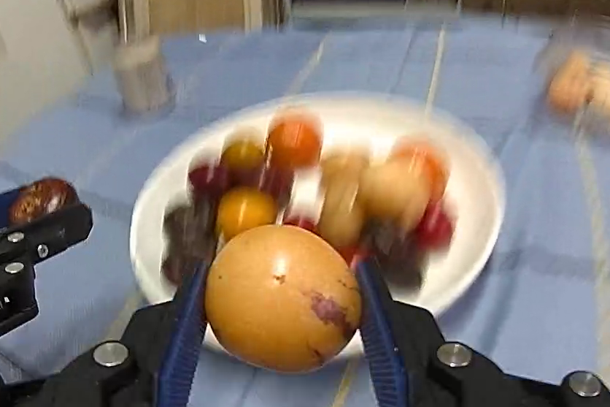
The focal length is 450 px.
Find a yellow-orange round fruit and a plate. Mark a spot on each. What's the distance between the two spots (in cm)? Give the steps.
Yellow-orange round fruit: pixel (284, 299), depth ≈ 10.2 cm
Plate: pixel (478, 183), depth ≈ 29.0 cm
Gap in the image plane ≈ 13.7 cm
Depth gap = 29.0 - 10.2 = 18.8 cm
Straight-line distance = √(gap in the image plane² + depth gap²) = √(13.7² + 18.8²) = 23.3 cm
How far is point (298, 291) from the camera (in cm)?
10.3
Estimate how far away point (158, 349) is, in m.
0.082
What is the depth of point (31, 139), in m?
0.519
